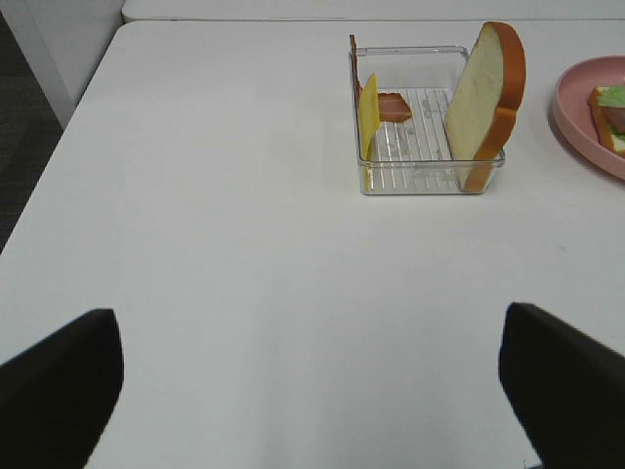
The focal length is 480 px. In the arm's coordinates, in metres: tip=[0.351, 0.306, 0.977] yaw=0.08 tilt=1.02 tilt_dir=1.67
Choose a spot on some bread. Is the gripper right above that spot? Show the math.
Bread: pixel (480, 117)
Spot straight below the gripper: below the picture
Gap right in the picture ≈ 0.151 m
Gap up in the picture ≈ 0.288 m
Picture right, in the arm's axes = (cos(yaw), sin(yaw)) = (cos(0.08), sin(0.08)) = (0.997, 0.080)
Picture up, in the arm's axes = (-sin(yaw), cos(yaw)) = (-0.080, 0.997)
Move = gap right * picture right + gap up * picture up = 0.151 * (0.997, 0.080) + 0.288 * (-0.080, 0.997) = (0.128, 0.299) m
Target = tip + move = (0.351, 0.306) + (0.128, 0.299) = (0.479, 0.605) m
Length of the move = sqrt(0.128^2 + 0.299^2) = 0.325 m
Lined up (within 0.02 m)? 0.325 >= 0.02, so no
